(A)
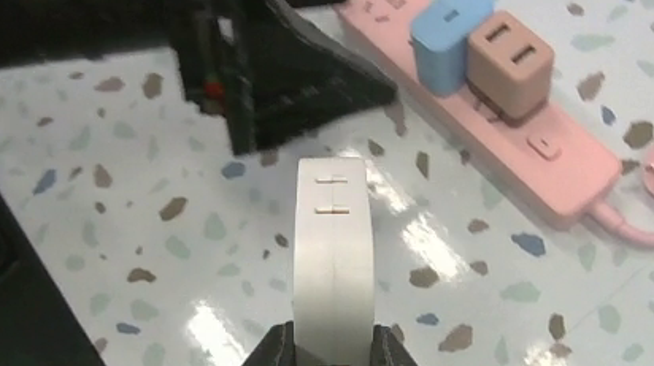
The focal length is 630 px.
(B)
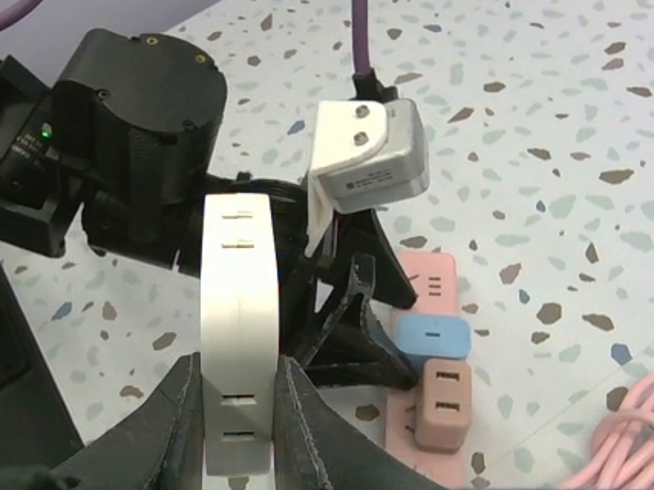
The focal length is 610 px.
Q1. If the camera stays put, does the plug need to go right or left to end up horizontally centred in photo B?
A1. left

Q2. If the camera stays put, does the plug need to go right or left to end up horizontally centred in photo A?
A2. left

